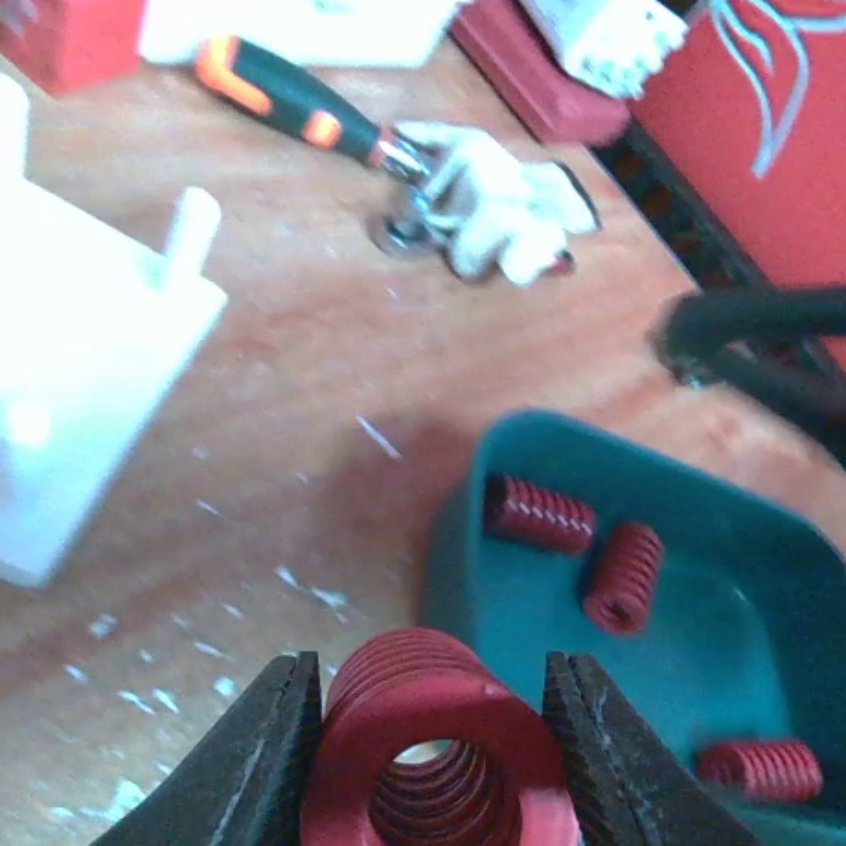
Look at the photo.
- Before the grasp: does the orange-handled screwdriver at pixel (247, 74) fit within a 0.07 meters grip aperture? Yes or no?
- yes
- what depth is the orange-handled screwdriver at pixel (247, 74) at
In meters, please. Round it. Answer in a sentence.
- In this image, the depth of the orange-handled screwdriver at pixel (247, 74) is roughly 0.41 meters.
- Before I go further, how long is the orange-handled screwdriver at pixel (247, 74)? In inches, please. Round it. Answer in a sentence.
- The physical length of the orange-handled screwdriver at pixel (247, 74) comes to roughly 6 inches.
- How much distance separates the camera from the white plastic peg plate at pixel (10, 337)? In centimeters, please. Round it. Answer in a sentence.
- The white plastic peg plate at pixel (10, 337) has a depth from the camera of 28 centimeters.
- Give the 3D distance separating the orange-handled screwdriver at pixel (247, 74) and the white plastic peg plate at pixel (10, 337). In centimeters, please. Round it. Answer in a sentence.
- The segment joining the orange-handled screwdriver at pixel (247, 74) and the white plastic peg plate at pixel (10, 337) has a length of 22 centimeters.
